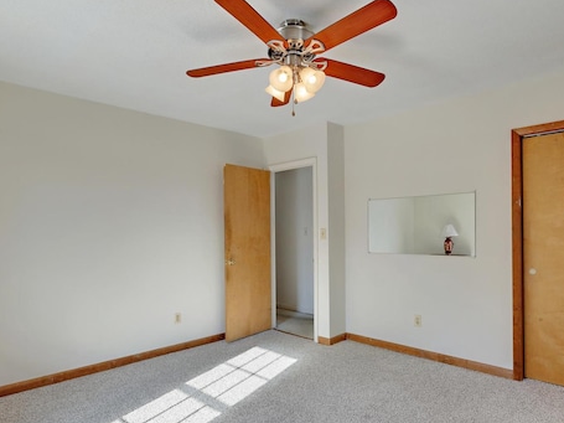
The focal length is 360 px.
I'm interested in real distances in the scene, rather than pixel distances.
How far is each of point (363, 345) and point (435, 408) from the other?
1.40 meters

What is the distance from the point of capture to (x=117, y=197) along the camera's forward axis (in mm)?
3433

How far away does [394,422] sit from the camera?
228cm

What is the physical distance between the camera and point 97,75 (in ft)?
9.15

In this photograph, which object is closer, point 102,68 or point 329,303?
point 102,68

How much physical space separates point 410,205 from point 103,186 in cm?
298

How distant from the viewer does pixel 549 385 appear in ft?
9.09

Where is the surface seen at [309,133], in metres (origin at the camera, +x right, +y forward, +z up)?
(0.31, 4.18, 0.88)

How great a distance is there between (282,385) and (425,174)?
2.35m

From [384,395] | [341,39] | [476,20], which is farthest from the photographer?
[384,395]

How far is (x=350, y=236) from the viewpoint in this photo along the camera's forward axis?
162 inches

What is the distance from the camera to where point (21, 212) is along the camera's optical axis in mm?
2905

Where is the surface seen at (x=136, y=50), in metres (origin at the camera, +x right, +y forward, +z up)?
(-0.94, 2.42, 1.03)

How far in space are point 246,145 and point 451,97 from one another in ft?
7.62

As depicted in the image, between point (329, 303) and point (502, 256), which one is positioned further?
point (329, 303)

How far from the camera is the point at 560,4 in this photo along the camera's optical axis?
1965 mm

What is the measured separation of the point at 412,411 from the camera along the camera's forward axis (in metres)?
2.42

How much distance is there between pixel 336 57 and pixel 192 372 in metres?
2.80

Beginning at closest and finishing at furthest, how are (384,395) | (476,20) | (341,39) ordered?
(341,39)
(476,20)
(384,395)

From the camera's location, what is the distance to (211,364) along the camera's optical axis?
131 inches

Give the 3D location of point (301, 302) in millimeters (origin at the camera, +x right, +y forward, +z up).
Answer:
(301, 5395, -1386)

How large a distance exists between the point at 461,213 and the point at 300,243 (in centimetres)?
259

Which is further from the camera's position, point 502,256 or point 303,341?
point 303,341
